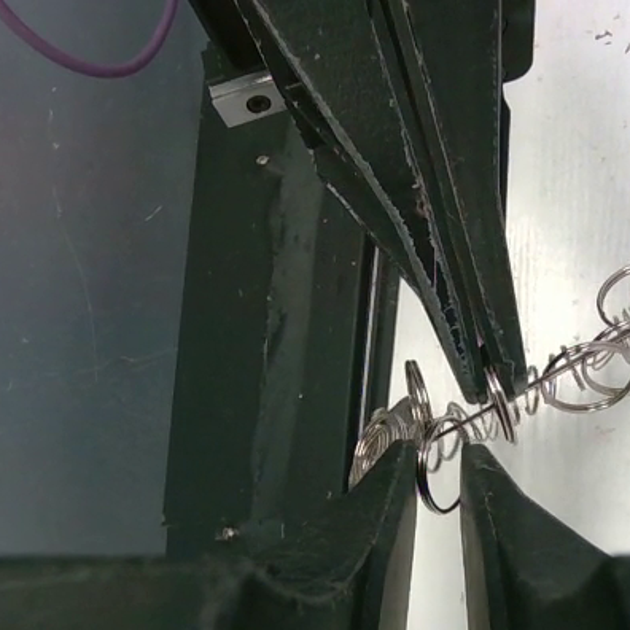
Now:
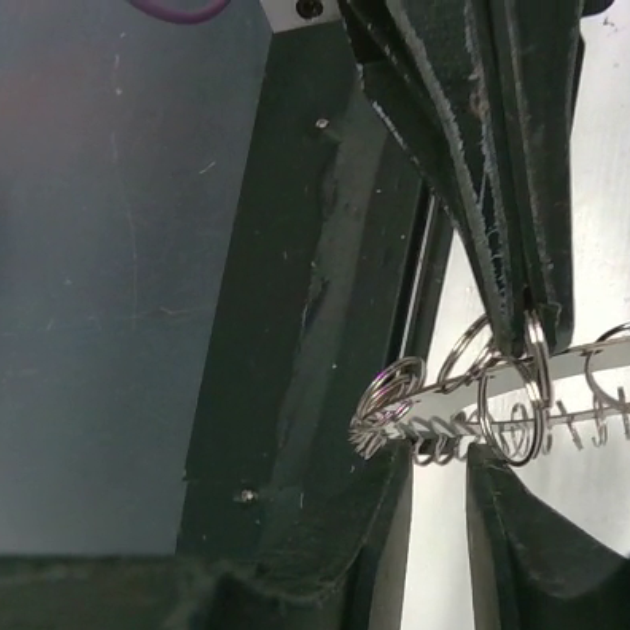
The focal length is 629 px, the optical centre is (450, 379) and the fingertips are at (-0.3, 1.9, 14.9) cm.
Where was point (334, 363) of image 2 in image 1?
[300, 393]
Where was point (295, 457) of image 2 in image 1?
[271, 490]
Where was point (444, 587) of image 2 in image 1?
[439, 595]
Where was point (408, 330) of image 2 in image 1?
[369, 352]
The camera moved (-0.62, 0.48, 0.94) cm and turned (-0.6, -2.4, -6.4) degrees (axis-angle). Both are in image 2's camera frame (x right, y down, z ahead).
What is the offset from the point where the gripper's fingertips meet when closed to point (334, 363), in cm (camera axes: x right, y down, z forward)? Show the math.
In image 1: (300, 393)
Lens distortion: small
Without the rotation = (300, 393) rotated by (0.6, 2.4, 6.4) degrees = (327, 371)
Parallax in y = 371 − 363 = 8 px, too small to triangulate
Estimated depth ≈ 38.6 cm
Right of the camera = (x − centre x) × depth ÷ focal length = (334 − 450) × 38.6 ÷ 629 = -7.1 cm
Down from the camera = (y − centre y) × depth ÷ focal length = (363 − 379) × 38.6 ÷ 629 = -1.0 cm
From the fingertips = (right, down, depth) − fingertips = (-7.1, -1.0, 38.6) − (-0.3, 1.9, 14.9) = (-6.8, -2.9, 23.7) cm
If I closed now, would that point be between the fingertips? no
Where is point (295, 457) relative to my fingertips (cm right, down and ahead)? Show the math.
In image 1: (271, 490)
Lens distortion: small
Without the rotation = (271, 490) rotated by (0.6, 2.4, 6.4) degrees = (289, 463)
Parallax in x = 289 − 295 = -6 px, too small to triangulate
Estimated depth ≈ 39.0 cm
Right of the camera = (x − centre x) × depth ÷ focal length = (295 − 450) × 39.0 ÷ 629 = -9.6 cm
Down from the camera = (y − centre y) × depth ÷ focal length = (457 − 379) × 39.0 ÷ 629 = 4.8 cm
From the fingertips = (right, down, depth) − fingertips = (-9.6, 4.8, 39.0) − (-0.3, 1.9, 14.9) = (-9.3, 2.9, 24.1) cm
If I closed now, would that point be between the fingertips? no
